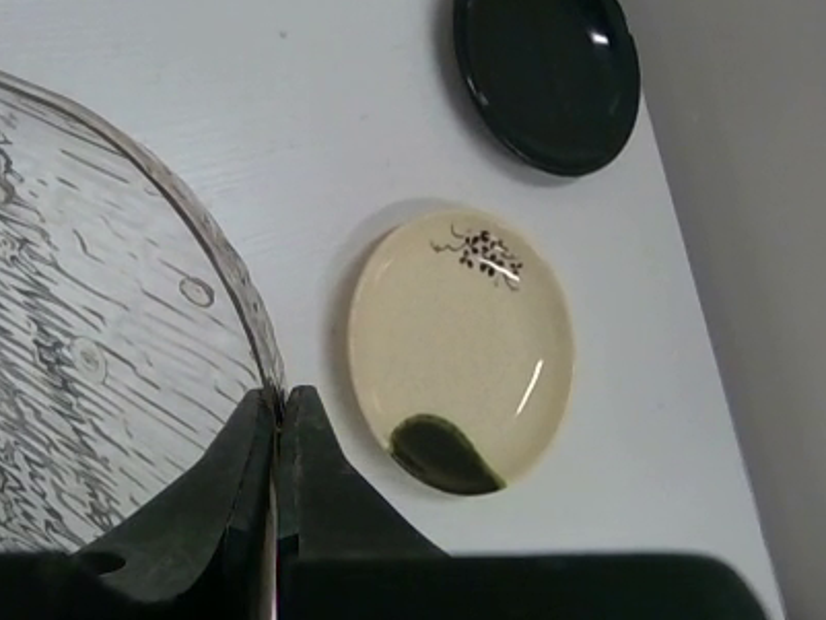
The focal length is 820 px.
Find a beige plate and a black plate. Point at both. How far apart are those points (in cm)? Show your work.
Beige plate: pixel (462, 345), depth: about 44.4 cm
Black plate: pixel (544, 46), depth: about 49.7 cm
Gap across the image: about 19.0 cm
Depth gap = 49.7 - 44.4 = 5.3 cm
Distance = sqrt(gap across the image^2 + depth gap^2) = sqrt(19.0^2 + 5.3^2) = 19.7 cm
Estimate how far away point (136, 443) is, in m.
0.178
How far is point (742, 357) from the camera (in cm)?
59.5
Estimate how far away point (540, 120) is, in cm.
48.6
